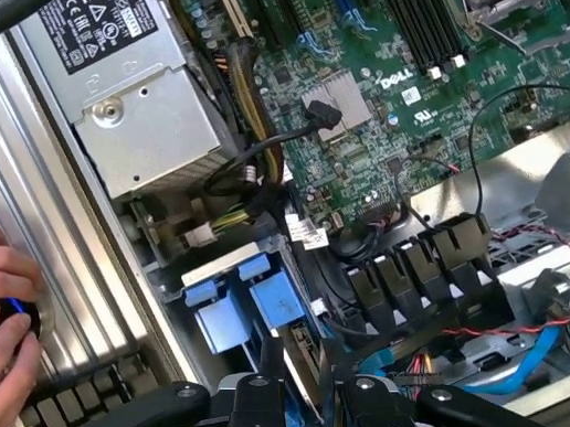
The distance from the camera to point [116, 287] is 0.391 m.
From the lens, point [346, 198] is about 0.371 m away.
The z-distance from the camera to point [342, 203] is 0.371 m.
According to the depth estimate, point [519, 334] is 0.294 m from the camera.
